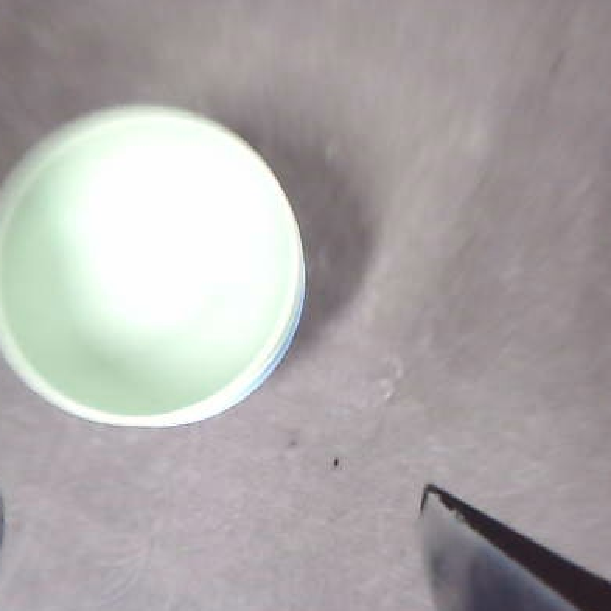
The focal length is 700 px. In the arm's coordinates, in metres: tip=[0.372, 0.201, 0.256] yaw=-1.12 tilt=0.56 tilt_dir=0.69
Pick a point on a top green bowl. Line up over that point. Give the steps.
Top green bowl: pixel (143, 261)
Where the gripper would land: (274, 497)
Offset right in the image ≈ -0.064 m
Offset up in the image ≈ 0.116 m
Image right, in the arm's axes = (cos(yaw), sin(yaw)) = (cos(-1.12), sin(-1.12)) = (0.436, -0.900)
Image up, in the arm's axes = (-sin(yaw), cos(yaw)) = (0.900, 0.436)
Move = offset right × image right + offset up × image up = -0.064 × (0.436, -0.900) + 0.116 × (0.900, 0.436) = (0.076, 0.108) m
Target = tip + move = (0.372, 0.201) + (0.076, 0.108) = (0.448, 0.309) m
Length of the move = √(0.076² + 0.108²) = 0.132 m
Lined up before moving (within 0.02 m)? 0.132 ≥ 0.02, so no
